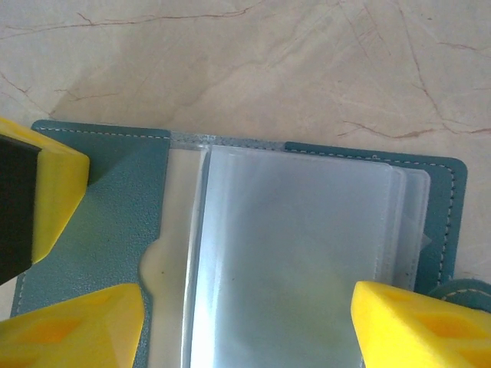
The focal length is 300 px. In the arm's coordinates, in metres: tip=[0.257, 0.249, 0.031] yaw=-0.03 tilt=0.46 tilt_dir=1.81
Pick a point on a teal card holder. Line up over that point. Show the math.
Teal card holder: pixel (115, 223)
Going straight down, the gripper lands at: (251, 284)
Gap right in the picture ≈ -0.055 m
Gap up in the picture ≈ 0.020 m
Picture right, in the arm's axes = (cos(yaw), sin(yaw)) = (cos(-0.03), sin(-0.03)) = (1.000, -0.030)
Picture up, in the arm's axes = (-sin(yaw), cos(yaw)) = (0.030, 1.000)
Move = gap right × picture right + gap up × picture up = -0.055 × (1.000, -0.030) + 0.020 × (0.030, 1.000) = (-0.054, 0.022) m
Target = tip + move = (0.257, 0.249) + (-0.054, 0.022) = (0.203, 0.271) m
Length of the move = √((-0.054)² + 0.022²) = 0.058 m
Lined up before moving (within 0.02 m)? 0.058 ≥ 0.02, so no
